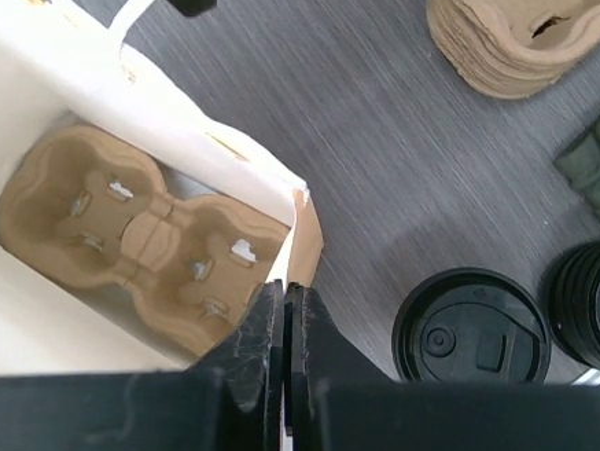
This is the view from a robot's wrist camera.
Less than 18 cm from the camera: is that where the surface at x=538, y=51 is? No
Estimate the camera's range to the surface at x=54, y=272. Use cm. 36.2 cm
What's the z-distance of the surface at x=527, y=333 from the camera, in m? 0.290 m
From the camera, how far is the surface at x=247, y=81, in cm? 42.0 cm
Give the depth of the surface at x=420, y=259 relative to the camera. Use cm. 40.0 cm
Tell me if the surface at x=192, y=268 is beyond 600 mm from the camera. No
